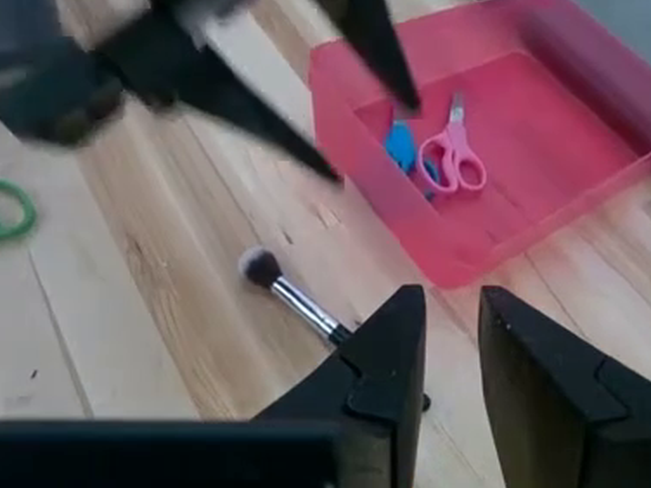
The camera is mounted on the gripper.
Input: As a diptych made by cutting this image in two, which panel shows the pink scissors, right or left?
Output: right
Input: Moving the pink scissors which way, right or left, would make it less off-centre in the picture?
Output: left
